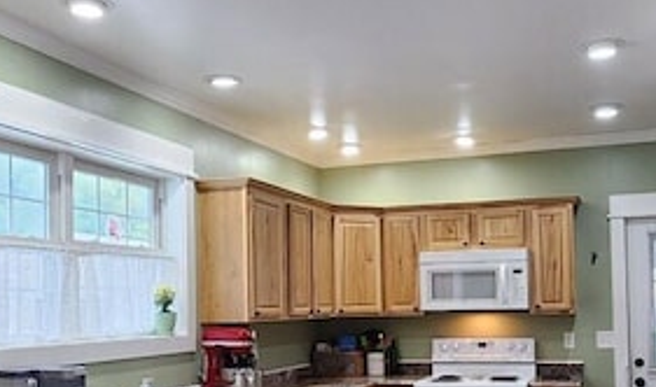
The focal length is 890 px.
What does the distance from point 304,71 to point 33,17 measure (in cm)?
145

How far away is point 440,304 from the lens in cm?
645

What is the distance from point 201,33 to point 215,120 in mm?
1505

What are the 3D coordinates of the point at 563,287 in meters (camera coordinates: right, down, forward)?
(1.62, 0.67, 6.33)

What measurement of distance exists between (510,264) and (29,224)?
3.66 meters

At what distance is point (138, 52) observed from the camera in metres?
4.01

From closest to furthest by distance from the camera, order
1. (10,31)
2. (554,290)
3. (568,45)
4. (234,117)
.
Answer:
(10,31) < (568,45) < (234,117) < (554,290)

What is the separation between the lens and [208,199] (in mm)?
4970

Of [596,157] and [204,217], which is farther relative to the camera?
[596,157]

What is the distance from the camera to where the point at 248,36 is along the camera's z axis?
3874 millimetres

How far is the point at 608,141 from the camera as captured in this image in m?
6.54

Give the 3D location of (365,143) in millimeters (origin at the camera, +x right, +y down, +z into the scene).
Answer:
(254, -347, 6428)

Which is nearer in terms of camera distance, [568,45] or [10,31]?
[10,31]

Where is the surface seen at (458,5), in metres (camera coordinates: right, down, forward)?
(0.50, -0.72, 3.63)

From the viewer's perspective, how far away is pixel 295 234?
566 centimetres

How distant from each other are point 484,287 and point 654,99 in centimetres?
169

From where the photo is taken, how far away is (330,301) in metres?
6.34

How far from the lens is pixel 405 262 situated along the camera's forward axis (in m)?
6.63

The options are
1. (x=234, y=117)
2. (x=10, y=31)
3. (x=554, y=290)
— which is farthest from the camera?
(x=554, y=290)

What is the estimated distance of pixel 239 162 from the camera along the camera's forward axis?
563 cm

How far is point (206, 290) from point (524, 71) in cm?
202

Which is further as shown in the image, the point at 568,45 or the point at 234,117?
the point at 234,117

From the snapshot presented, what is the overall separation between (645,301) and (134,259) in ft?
12.4
